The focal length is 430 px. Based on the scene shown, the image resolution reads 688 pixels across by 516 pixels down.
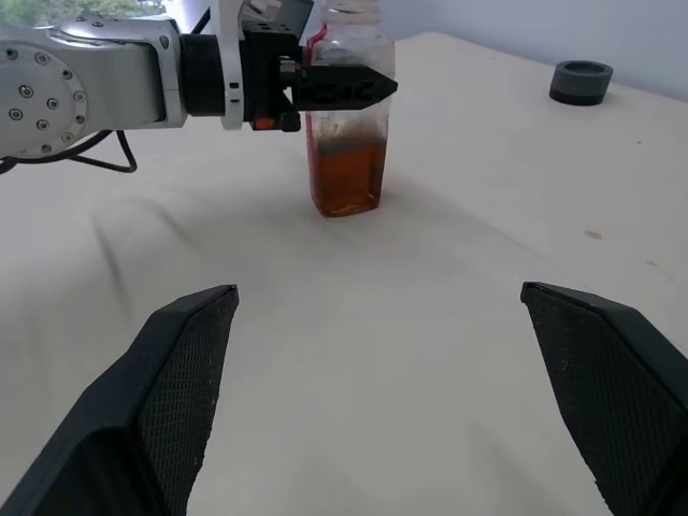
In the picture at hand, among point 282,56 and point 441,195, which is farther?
point 441,195

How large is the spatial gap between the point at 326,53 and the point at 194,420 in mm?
260

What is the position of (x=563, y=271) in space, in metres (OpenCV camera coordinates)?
(0.154, 0.009, 0.289)

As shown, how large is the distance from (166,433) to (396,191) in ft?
1.10

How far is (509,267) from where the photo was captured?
0.967 ft

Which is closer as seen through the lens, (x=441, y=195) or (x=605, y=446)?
(x=605, y=446)

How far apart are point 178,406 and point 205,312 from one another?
0.02m

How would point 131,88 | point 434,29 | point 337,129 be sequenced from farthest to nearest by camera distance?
point 434,29, point 337,129, point 131,88

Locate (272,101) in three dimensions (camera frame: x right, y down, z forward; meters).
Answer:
(-0.044, -0.104, 0.280)

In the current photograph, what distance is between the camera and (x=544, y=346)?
0.308ft

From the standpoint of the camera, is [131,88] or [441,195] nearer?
[131,88]

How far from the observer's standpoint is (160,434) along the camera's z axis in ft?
0.20

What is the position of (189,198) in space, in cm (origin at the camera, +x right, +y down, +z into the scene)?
(-13.7, -5.4, 38.5)

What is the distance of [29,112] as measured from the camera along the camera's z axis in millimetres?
224

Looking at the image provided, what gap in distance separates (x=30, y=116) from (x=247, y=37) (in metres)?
0.13

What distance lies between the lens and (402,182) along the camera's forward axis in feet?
1.29

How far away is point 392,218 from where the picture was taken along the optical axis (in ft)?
1.14

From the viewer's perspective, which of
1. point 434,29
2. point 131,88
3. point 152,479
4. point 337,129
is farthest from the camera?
point 434,29

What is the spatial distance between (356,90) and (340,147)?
0.148ft

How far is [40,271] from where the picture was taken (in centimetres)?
31.3

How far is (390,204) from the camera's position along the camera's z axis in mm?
365

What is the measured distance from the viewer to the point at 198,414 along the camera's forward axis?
0.08 meters

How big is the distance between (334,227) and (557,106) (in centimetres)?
36.5
